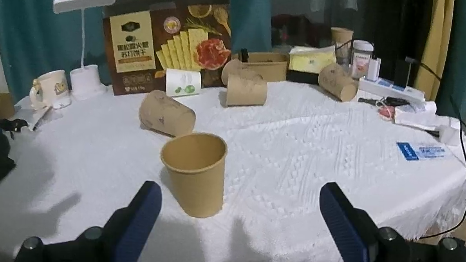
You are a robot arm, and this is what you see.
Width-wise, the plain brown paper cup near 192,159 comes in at 2.2 inches.
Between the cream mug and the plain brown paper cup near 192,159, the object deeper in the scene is the cream mug.
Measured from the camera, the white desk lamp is 23.0 inches away.
